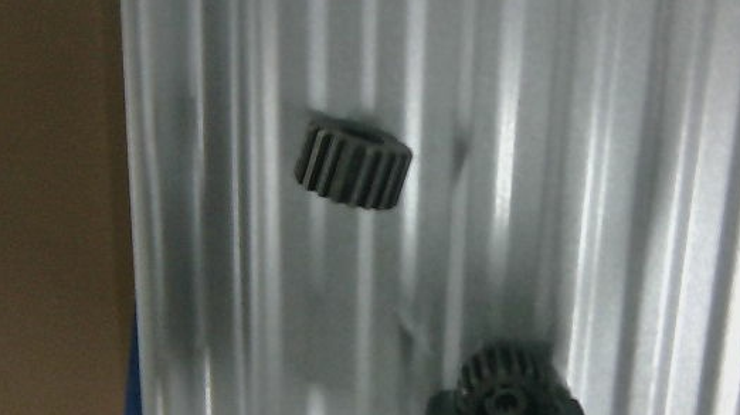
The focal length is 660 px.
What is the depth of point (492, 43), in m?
0.138
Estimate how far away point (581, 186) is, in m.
0.144
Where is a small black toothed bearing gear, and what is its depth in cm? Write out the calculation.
Pixel: (503, 394)
Endpoints: (457, 401), (553, 394)
Size in pixels = √((553 - 457)² + (401 - 394)²) = 96 px
Physical size ≈ 2.2 cm
Distance from the camera = focal length · physical size / size in pixels = 660 · 2.2 / 96 = 15.1 cm
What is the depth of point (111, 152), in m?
0.142
